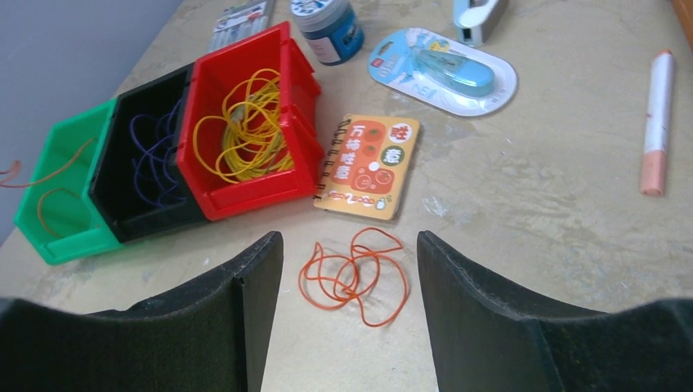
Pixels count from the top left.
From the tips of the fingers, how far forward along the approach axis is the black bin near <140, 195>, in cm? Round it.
18 centimetres
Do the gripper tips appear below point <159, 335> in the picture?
no
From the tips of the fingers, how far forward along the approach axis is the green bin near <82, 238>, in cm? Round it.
13 centimetres
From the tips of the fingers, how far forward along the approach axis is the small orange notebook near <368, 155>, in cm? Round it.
16 centimetres
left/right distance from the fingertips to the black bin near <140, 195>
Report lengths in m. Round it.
0.24 metres left
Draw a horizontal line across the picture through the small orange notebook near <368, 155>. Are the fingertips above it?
no
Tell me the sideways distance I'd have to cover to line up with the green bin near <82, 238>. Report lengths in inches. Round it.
12 inches left
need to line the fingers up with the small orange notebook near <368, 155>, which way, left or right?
right
